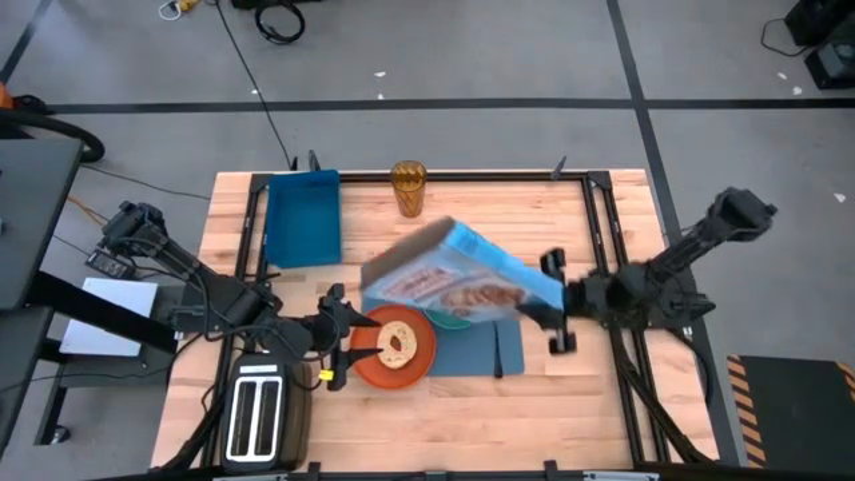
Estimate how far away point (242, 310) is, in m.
0.661
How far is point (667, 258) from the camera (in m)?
0.754
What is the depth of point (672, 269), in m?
0.748
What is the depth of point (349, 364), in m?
0.707
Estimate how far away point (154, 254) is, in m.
0.657
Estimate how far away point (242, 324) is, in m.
0.662
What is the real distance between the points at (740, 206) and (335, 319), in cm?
71.9
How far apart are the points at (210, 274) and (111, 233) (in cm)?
18.7
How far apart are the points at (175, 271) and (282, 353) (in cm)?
22.1
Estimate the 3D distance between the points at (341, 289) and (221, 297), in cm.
19.4
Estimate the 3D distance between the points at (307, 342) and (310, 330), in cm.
2.1
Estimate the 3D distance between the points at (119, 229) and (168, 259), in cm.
12.1
